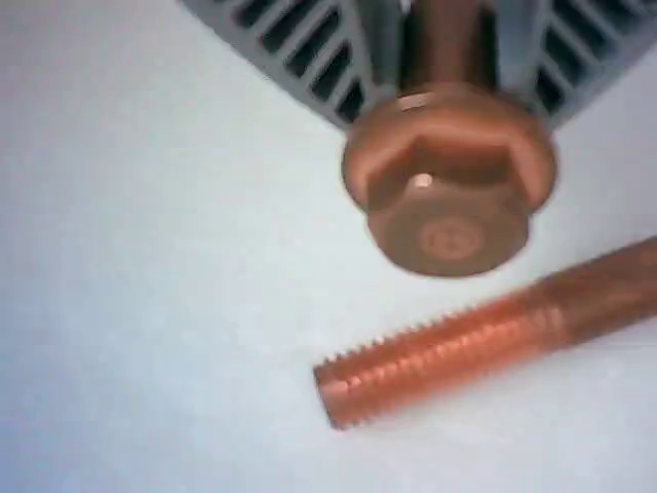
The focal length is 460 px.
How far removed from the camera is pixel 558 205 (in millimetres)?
167

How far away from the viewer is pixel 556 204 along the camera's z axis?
16.7 centimetres

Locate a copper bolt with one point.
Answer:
(448,190)

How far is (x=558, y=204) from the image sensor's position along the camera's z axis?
167 mm
